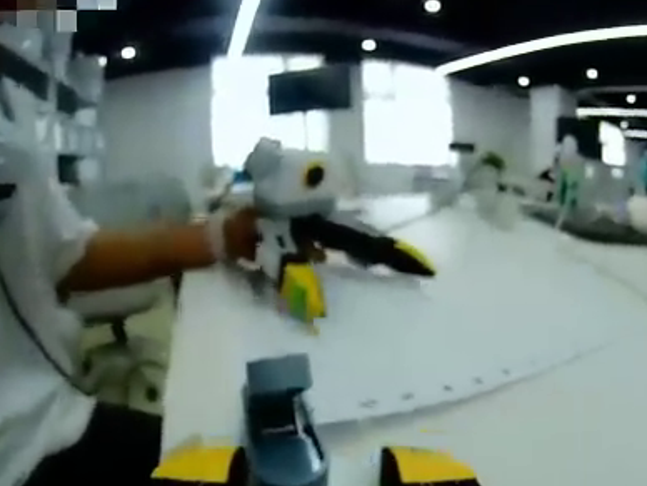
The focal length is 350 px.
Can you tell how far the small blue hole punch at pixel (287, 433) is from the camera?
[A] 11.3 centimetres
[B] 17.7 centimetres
A
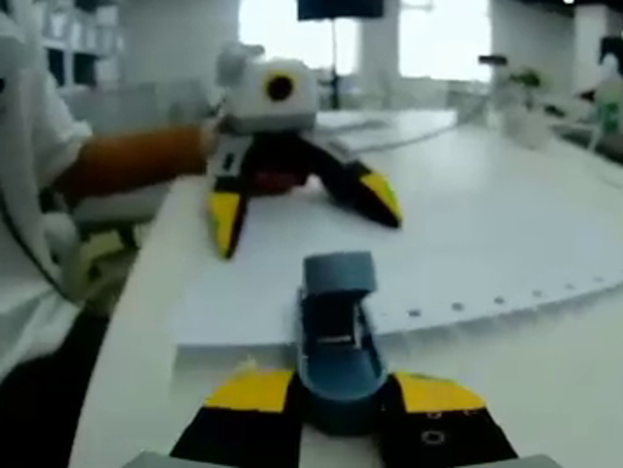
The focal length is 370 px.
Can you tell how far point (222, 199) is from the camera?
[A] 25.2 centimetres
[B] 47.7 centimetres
A
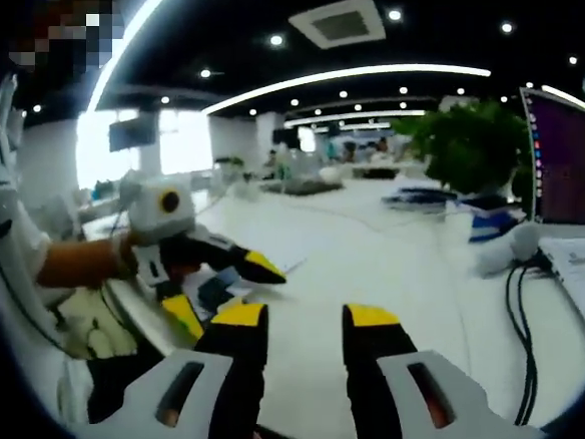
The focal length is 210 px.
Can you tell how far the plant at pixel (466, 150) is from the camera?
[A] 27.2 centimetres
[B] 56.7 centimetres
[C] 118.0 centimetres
A
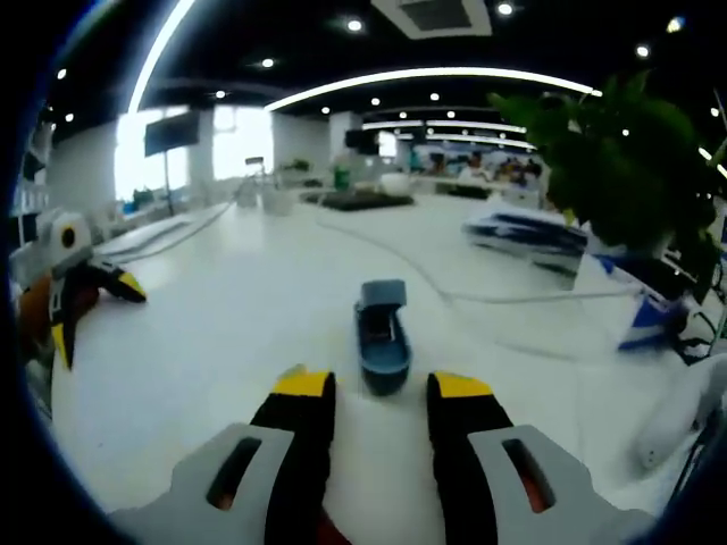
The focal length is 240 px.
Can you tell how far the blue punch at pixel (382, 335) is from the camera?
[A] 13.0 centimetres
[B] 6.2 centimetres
A
